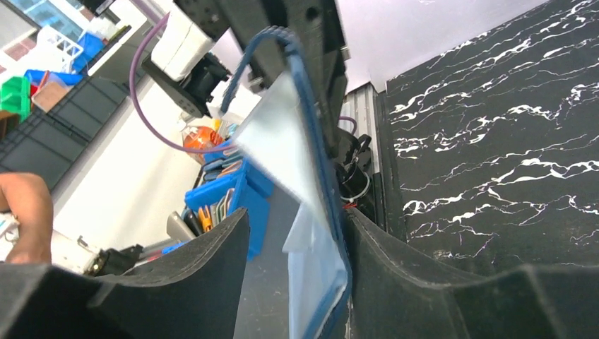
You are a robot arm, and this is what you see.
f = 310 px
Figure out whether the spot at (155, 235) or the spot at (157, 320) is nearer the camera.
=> The spot at (157, 320)
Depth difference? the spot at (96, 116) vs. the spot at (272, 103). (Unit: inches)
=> 81 inches
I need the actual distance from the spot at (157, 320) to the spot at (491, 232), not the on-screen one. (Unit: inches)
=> 17 inches
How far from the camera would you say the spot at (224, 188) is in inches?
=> 27 inches
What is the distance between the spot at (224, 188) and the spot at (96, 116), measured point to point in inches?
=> 81 inches
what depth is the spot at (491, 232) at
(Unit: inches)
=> 16 inches
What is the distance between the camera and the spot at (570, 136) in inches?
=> 16 inches
